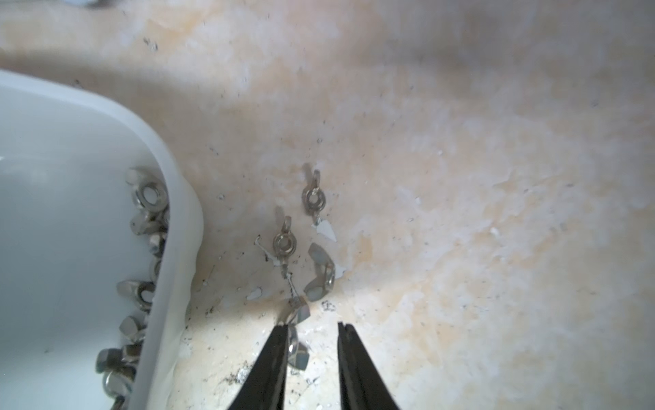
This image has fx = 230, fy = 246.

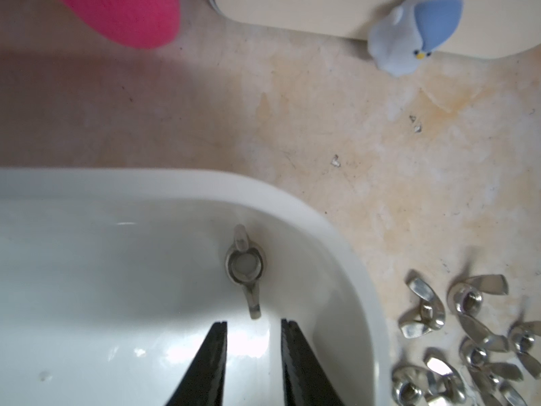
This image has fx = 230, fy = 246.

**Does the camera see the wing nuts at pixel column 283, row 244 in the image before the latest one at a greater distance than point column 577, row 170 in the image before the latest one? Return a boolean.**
False

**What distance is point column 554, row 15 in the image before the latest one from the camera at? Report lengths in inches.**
9.0

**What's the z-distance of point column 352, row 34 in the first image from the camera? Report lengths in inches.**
7.5

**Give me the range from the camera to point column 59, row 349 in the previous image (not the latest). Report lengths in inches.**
5.2

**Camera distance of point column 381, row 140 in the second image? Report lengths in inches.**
5.1

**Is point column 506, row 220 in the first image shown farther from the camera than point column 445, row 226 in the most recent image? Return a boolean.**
True

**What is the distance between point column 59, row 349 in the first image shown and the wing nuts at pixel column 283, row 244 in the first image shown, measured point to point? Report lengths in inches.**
5.5

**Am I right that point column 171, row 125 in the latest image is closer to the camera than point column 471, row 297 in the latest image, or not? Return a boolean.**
True

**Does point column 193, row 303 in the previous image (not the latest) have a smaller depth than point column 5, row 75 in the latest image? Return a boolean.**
False

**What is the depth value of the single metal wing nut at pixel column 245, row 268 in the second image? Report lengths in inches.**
4.4

